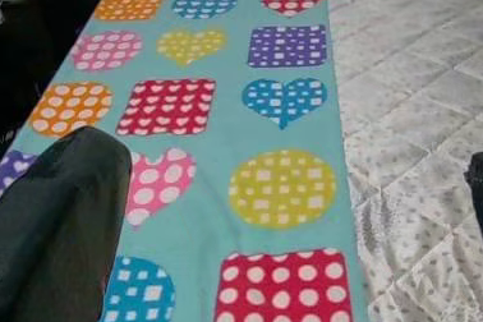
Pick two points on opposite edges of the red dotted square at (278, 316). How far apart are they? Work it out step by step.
Physical size ≈ 13.5 cm
Opposite edges: (215, 316), (352, 316)
Size in the image = 352 - 215 = 137 px
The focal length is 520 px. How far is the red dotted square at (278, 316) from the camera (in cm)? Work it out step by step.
Depth = focal length * physical size / size in the image = 520 * 13.5 / 137 = 51.2 cm
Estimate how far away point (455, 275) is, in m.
0.537
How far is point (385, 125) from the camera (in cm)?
72.7
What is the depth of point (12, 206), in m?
0.068
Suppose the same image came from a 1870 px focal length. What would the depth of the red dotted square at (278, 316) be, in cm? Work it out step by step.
Depth = focal length * physical size / size in the image = 1870 * 13.5 / 137 = 184.3 cm
